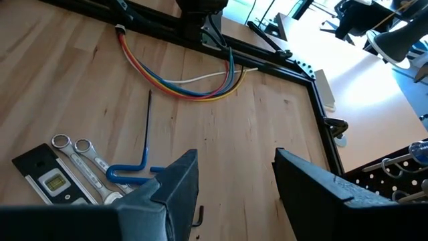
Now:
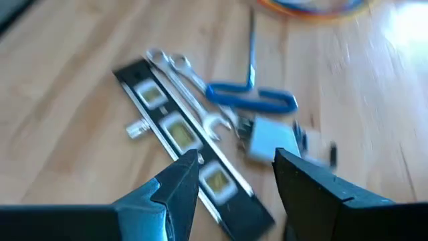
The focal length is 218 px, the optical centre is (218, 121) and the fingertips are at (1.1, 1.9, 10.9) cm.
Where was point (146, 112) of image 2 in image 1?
[49, 199]
